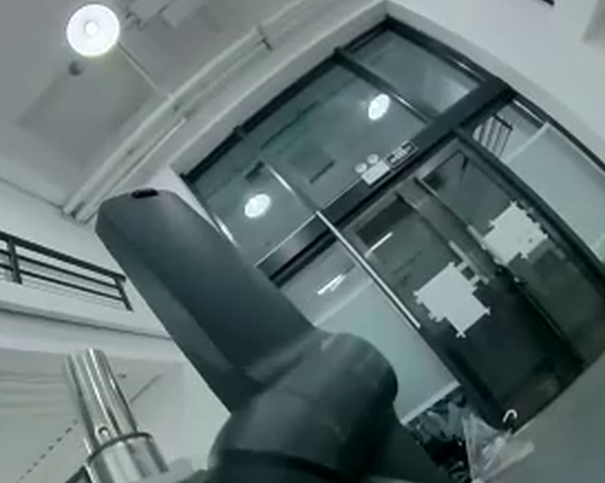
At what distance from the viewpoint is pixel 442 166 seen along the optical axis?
3372mm

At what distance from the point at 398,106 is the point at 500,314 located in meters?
2.60

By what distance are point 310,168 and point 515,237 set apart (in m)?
2.29

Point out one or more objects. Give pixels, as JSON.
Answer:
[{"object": "nozzle", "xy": [283, 457]}, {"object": "chrome wand", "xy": [102, 413]}]

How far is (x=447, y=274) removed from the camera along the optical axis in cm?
296.2

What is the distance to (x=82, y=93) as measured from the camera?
3.45 metres

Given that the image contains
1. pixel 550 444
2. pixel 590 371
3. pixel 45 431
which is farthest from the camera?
pixel 45 431

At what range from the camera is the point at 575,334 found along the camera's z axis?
245.9 cm

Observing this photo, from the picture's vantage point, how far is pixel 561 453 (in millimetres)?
1518

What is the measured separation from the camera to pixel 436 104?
3822 millimetres

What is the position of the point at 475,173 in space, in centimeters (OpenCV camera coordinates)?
(174.8, -73.7, 325.9)

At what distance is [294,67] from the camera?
4.16 metres

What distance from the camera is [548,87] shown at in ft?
10.14

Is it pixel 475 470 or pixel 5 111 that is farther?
pixel 5 111

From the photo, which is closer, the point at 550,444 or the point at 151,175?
the point at 550,444

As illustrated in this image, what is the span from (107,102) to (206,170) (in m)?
1.52

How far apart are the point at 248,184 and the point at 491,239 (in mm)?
2740

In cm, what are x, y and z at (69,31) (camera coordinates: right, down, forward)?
(-231.4, -228.4, 283.9)
